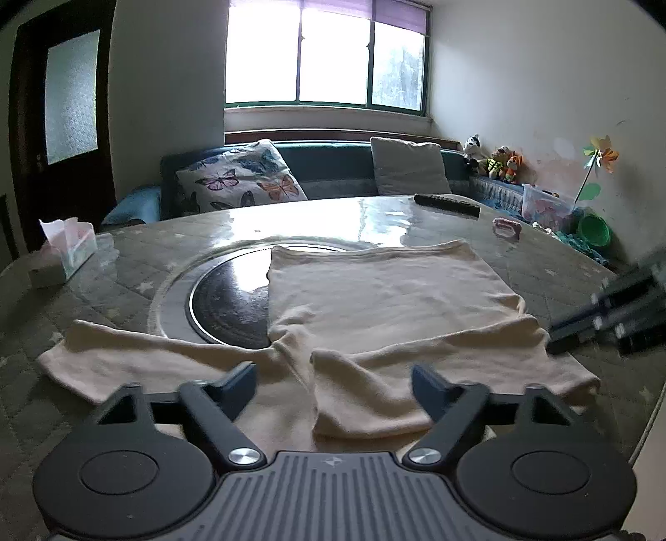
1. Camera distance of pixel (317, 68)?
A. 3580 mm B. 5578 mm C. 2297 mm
C. 2297 mm
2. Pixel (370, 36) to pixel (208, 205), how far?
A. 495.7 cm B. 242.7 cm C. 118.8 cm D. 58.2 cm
B. 242.7 cm
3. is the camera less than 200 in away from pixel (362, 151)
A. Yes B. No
A. Yes
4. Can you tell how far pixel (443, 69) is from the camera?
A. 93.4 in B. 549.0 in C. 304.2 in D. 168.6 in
A. 93.4 in
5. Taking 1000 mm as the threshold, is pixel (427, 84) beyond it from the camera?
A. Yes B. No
A. Yes
